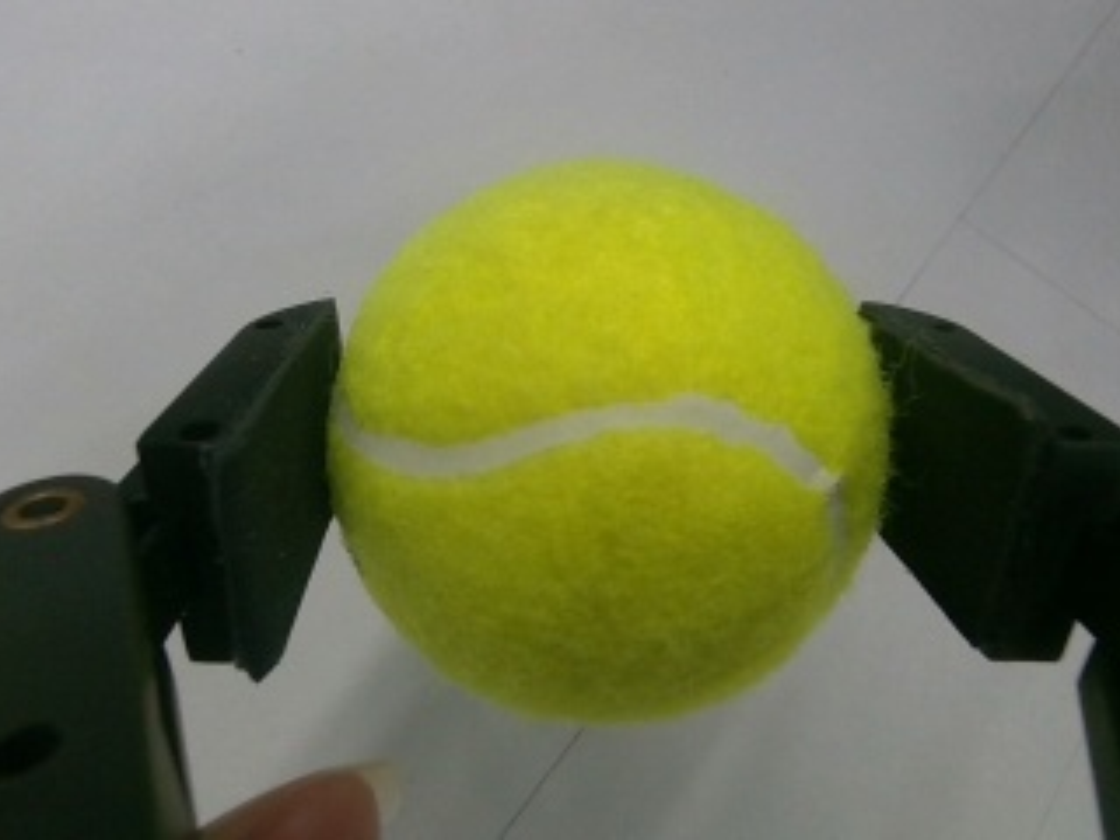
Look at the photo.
A grasp on the tennis ball requires a jaw opening of about 0.068 m.
